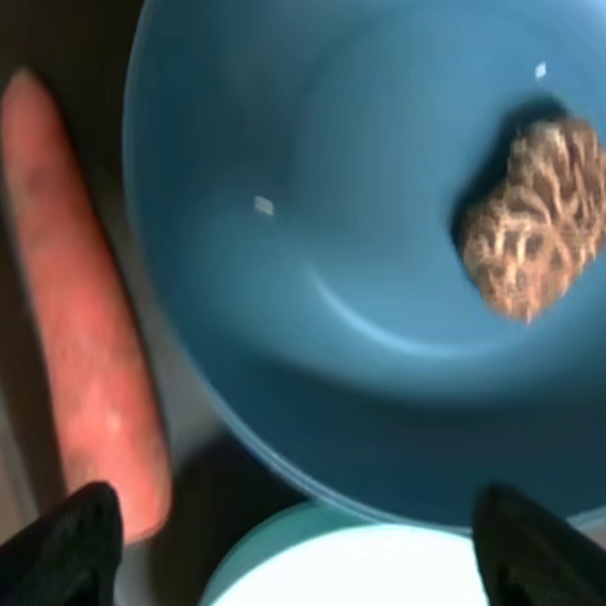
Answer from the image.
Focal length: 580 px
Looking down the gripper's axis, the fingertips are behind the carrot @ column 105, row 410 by 5.8cm.
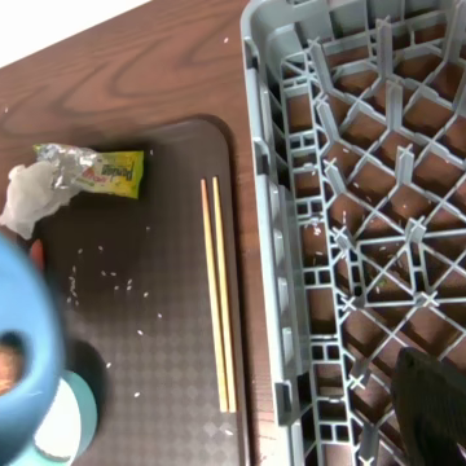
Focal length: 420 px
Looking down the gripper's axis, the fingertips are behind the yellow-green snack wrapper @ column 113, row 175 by 42.0cm.
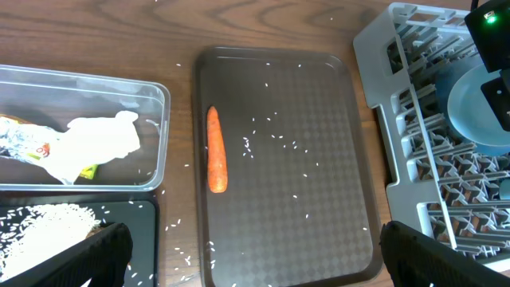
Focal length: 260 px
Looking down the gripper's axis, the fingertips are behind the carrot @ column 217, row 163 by 25.7cm.
